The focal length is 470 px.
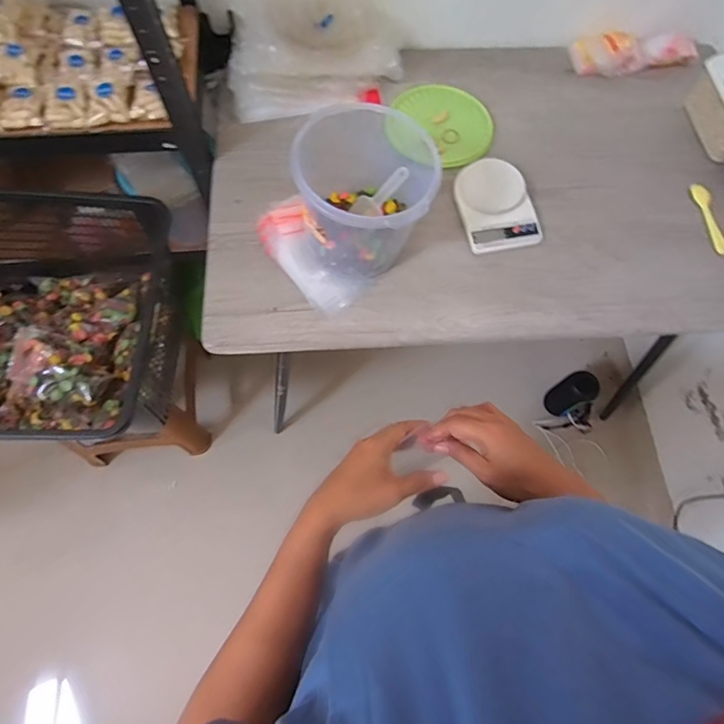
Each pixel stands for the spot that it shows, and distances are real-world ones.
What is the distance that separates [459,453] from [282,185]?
59.0 centimetres

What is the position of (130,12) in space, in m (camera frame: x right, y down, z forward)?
(-0.300, -0.453, 0.611)

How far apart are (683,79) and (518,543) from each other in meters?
1.111

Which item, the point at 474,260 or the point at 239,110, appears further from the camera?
the point at 239,110

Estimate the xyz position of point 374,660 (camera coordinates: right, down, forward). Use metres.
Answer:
(0.006, 0.148, 0.234)

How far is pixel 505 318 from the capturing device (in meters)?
0.803

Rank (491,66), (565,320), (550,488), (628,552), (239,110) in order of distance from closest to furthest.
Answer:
(628,552), (550,488), (565,320), (239,110), (491,66)

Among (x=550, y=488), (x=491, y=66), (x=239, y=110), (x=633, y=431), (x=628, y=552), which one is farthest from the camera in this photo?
(x=633, y=431)

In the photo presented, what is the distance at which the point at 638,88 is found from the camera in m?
1.013

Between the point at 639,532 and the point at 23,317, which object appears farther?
the point at 23,317

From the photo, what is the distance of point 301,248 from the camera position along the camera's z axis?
2.642 feet

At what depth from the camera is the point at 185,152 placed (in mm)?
835

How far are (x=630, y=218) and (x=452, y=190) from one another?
1.124ft

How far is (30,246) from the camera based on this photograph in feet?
3.325

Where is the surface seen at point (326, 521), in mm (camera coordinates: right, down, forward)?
(-31, 138, 408)

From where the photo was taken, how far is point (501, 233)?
0.844 metres

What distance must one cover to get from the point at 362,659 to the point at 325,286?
642 millimetres

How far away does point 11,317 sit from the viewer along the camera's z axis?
0.948m

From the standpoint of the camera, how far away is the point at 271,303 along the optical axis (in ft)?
2.600

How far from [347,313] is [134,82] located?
0.533 meters

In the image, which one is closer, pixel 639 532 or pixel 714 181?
pixel 639 532

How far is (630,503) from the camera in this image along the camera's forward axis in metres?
1.425

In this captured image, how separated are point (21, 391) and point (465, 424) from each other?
81.7 centimetres
